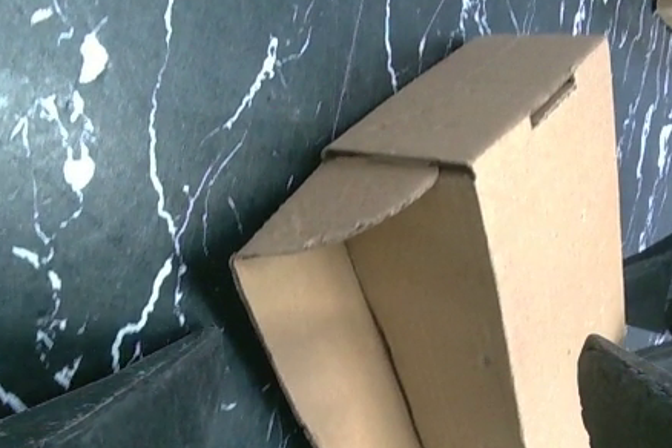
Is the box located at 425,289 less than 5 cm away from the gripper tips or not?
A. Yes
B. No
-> A
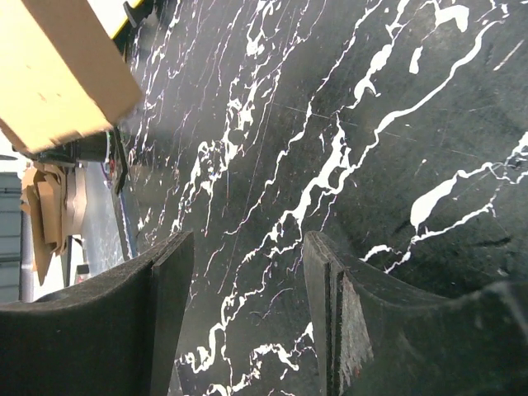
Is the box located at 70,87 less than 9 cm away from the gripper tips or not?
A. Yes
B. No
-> B
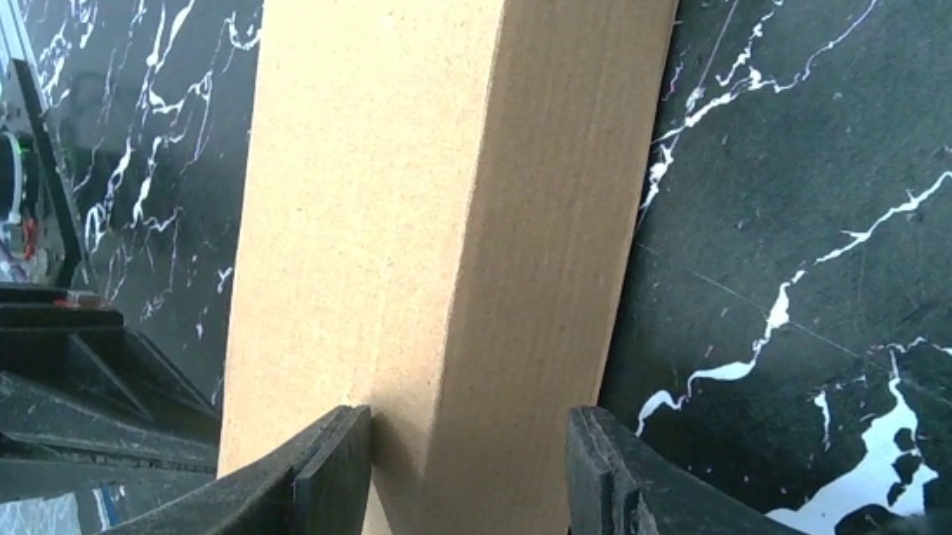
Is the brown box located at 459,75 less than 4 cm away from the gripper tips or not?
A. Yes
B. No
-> B
